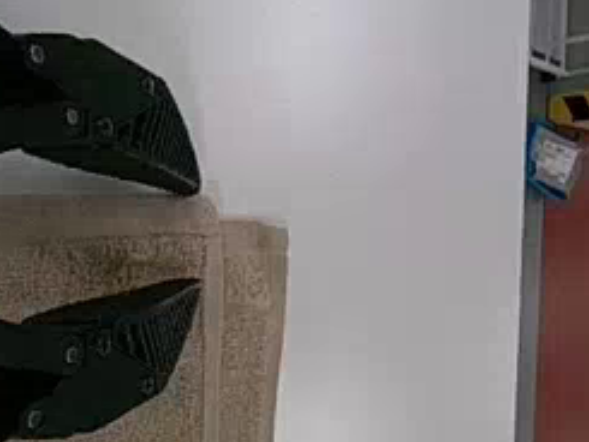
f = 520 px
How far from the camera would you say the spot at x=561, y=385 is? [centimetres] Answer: 209.0 centimetres
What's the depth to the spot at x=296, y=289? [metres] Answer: 0.257 metres
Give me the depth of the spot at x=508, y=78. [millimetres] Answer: 350 millimetres
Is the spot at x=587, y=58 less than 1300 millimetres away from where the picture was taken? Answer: no
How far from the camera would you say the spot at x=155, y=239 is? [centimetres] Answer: 21.6 centimetres
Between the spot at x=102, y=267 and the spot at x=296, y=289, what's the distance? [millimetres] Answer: 90 millimetres
